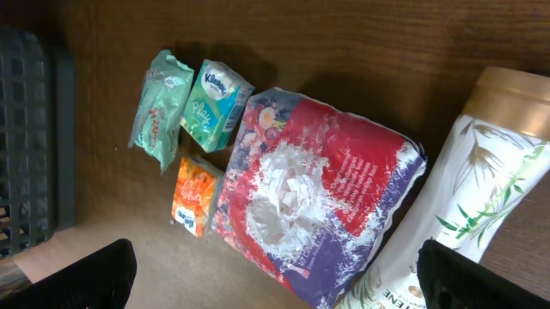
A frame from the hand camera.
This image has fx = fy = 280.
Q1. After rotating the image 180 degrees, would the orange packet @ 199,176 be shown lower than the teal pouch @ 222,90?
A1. no

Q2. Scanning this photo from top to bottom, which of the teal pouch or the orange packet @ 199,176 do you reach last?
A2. the orange packet

